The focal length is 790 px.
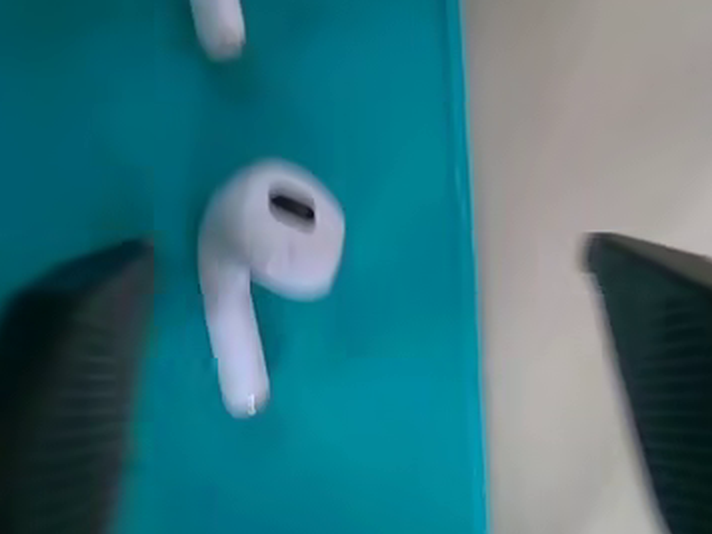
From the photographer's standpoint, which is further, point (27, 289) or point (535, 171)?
point (535, 171)

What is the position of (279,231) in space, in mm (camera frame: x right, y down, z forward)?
(-13, -6, 129)

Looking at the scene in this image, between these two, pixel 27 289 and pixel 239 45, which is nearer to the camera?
pixel 27 289

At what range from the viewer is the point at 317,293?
0.441ft

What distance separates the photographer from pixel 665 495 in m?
0.09

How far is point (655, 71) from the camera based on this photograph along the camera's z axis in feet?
0.47

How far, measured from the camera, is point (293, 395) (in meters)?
0.14

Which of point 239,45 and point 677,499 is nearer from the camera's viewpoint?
point 677,499

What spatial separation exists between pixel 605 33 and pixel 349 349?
7.3 cm

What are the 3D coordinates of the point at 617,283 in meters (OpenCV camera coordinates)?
(0.031, 0.002, 0.096)

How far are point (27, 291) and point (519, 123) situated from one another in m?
0.09

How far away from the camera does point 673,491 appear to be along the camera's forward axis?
0.276ft

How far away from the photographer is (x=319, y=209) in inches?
5.21

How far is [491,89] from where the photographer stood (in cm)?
13.8

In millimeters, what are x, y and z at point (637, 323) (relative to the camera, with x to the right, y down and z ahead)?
(32, 6, 91)

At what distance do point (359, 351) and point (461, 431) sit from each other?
0.88 inches

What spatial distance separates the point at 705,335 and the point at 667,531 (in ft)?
0.08

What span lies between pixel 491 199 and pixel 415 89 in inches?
0.93

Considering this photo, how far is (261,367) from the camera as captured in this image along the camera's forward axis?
13.3cm

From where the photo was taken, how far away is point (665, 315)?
8.3 centimetres

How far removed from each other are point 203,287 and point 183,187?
1.7 cm
